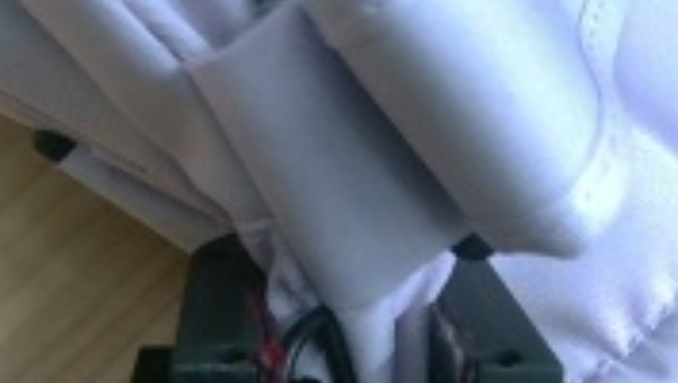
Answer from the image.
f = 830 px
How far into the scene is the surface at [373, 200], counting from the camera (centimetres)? approximately 8.0 cm
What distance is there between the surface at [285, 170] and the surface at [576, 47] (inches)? approximately 1.1 in
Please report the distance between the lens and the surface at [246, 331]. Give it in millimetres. approximately 80 mm
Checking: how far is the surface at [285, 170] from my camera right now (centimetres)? approximately 7.9 cm
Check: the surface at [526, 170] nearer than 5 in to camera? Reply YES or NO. YES
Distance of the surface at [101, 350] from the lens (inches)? approximately 5.1 in
